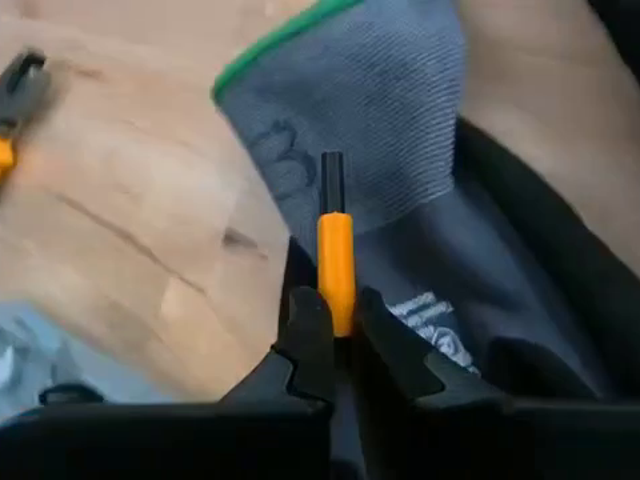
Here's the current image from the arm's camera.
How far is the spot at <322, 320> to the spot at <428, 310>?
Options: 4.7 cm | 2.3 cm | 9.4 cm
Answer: 4.7 cm
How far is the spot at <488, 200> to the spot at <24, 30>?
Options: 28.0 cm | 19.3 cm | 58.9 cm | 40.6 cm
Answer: 28.0 cm
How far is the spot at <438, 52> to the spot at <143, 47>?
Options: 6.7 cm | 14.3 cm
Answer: 14.3 cm
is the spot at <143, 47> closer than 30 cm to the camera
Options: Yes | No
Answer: Yes
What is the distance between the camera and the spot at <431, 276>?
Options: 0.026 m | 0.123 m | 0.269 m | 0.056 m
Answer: 0.123 m
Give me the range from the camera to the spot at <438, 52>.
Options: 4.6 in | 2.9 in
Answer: 4.6 in
